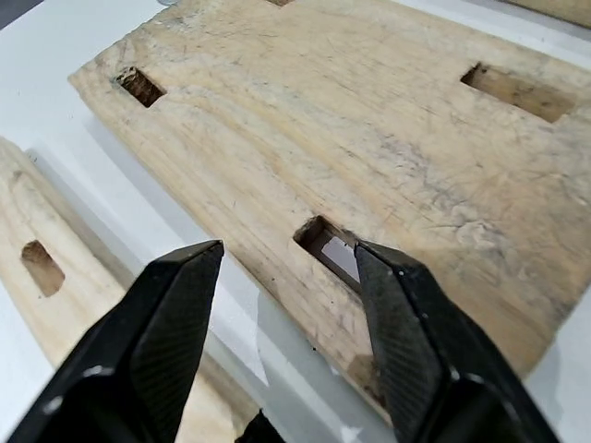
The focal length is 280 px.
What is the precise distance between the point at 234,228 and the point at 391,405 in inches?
2.85

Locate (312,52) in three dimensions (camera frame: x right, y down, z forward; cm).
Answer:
(0.8, -8.6, 13.2)

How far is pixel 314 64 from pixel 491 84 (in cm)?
7.4

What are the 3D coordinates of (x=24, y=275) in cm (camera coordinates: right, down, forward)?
(-10.9, 1.6, 11.1)

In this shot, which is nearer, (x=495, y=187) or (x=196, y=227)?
(x=495, y=187)

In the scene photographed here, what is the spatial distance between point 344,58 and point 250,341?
129mm

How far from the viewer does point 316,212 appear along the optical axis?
0.098 metres

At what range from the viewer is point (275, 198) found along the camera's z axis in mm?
103

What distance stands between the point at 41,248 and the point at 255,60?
0.129 m

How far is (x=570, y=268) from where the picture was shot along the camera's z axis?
0.256 feet

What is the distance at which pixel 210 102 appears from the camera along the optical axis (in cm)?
12.8

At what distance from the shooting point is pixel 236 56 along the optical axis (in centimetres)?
13.9

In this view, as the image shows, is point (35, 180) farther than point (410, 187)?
Yes

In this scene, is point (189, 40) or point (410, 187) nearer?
point (410, 187)

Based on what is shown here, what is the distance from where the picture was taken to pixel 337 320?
8.4 cm

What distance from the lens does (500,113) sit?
0.100 meters

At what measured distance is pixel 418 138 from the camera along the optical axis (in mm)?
102

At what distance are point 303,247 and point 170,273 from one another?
4.6cm

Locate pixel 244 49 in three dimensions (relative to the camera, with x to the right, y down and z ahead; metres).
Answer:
(-0.026, -0.093, 0.140)

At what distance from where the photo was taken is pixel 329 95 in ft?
0.389

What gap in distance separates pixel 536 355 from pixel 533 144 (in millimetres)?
68
